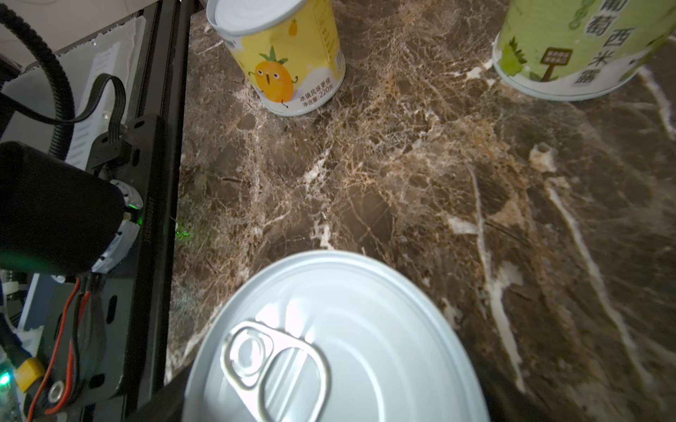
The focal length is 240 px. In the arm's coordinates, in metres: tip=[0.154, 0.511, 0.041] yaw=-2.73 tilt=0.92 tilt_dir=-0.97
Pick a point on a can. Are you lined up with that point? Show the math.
Can: at (280, 37)
Going straight down, the gripper lands at: (348, 339)
Offset right in the picture ≈ -0.023 m
Offset up in the picture ≈ 0.144 m
Picture right, in the arm's axes = (cos(yaw), sin(yaw)) = (cos(-2.73), sin(-2.73)) = (-0.916, -0.400)
Picture up, in the arm's axes = (-sin(yaw), cos(yaw)) = (0.400, -0.916)
Move = offset right × picture right + offset up × picture up = -0.023 × (-0.916, -0.400) + 0.144 × (0.400, -0.916) = (0.079, -0.123) m
New position = tip + move = (0.154, 0.511) + (0.079, -0.123) = (0.233, 0.388) m
Distance to move = √(0.079² + (-0.123)²) = 0.146 m
Lined up (within 0.02 m)? 0.146 ≥ 0.02, so no
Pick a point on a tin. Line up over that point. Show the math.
Tin: at (571, 49)
Going straight down, the gripper lands at: (348, 339)
Offset right in the picture ≈ 0.119 m
Offset up in the picture ≈ 0.118 m
Picture right, in the arm's axes = (cos(yaw), sin(yaw)) = (cos(-2.73), sin(-2.73)) = (-0.916, -0.400)
Picture up, in the arm's axes = (-sin(yaw), cos(yaw)) = (0.400, -0.916)
Move = offset right × picture right + offset up × picture up = 0.119 × (-0.916, -0.400) + 0.118 × (0.400, -0.916) = (-0.062, -0.156) m
New position = tip + move = (0.154, 0.511) + (-0.062, -0.156) = (0.092, 0.355) m
Distance to move = √((-0.062)² + (-0.156)²) = 0.168 m
Lined up to begin with (within 0.02 m)? 0.168 ≥ 0.02, so no
